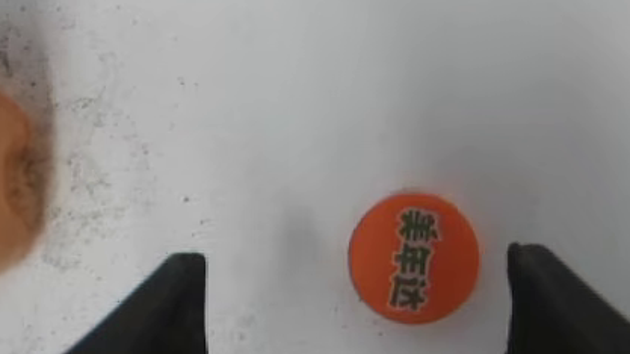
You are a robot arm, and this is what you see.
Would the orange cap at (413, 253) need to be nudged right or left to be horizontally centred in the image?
left
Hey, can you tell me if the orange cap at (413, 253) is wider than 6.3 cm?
No
